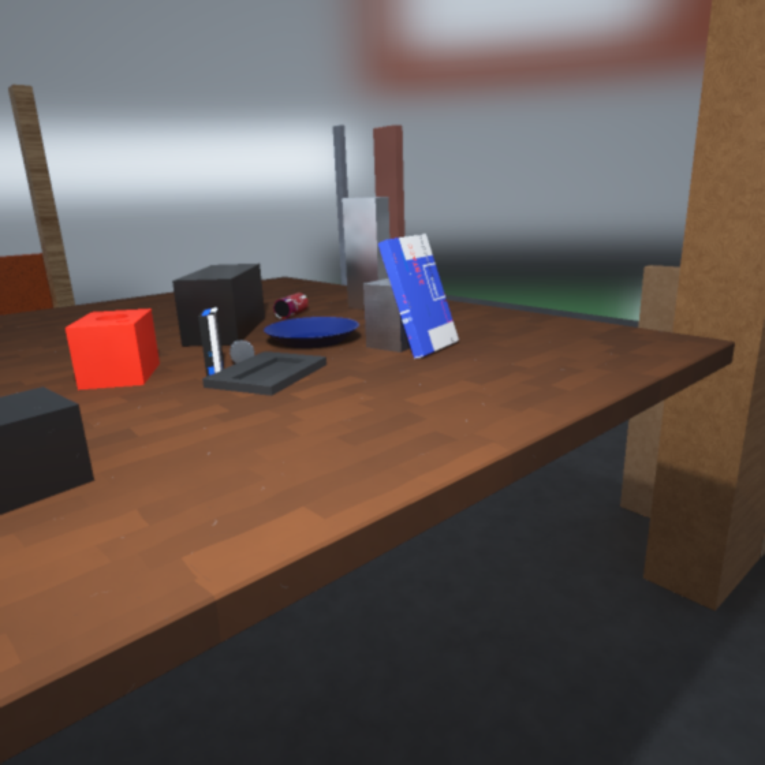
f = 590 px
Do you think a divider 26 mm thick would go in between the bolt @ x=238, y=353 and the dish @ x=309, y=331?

yes

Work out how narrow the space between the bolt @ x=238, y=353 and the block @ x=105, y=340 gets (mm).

89 mm

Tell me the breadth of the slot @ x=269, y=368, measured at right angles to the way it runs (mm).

40 mm

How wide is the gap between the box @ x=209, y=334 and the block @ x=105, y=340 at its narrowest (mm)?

67 mm

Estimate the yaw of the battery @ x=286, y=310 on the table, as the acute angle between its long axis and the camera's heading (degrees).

22°

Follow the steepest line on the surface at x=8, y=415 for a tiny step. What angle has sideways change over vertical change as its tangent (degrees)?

89°

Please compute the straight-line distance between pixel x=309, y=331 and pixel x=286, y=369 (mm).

192 mm

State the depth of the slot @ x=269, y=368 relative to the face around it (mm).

6 mm

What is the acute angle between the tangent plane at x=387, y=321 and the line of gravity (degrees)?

0°

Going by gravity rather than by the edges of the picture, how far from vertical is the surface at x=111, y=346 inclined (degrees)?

0°

